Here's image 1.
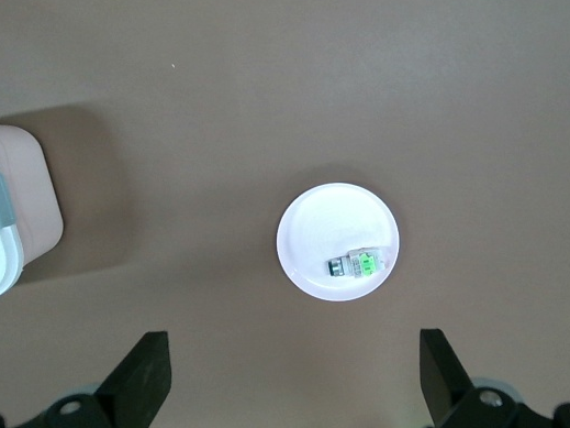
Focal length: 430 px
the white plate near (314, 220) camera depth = 25.5 inches
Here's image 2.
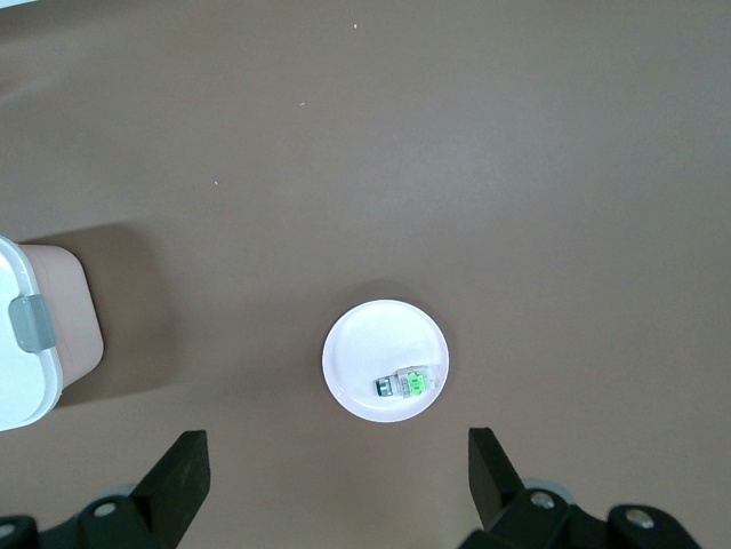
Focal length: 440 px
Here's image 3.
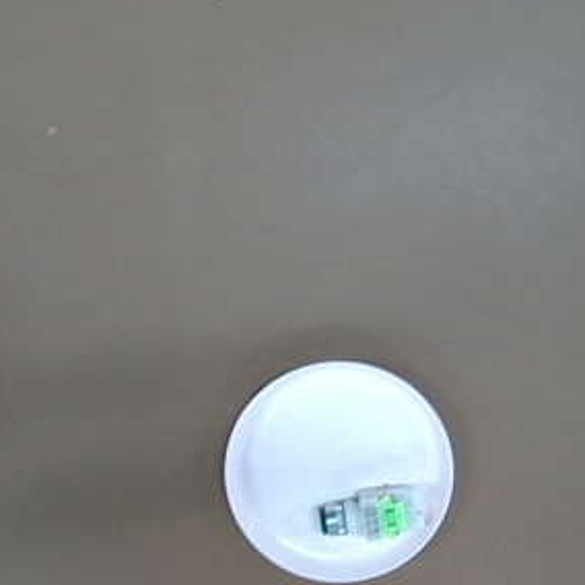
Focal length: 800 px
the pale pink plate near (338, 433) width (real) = 7.3 inches
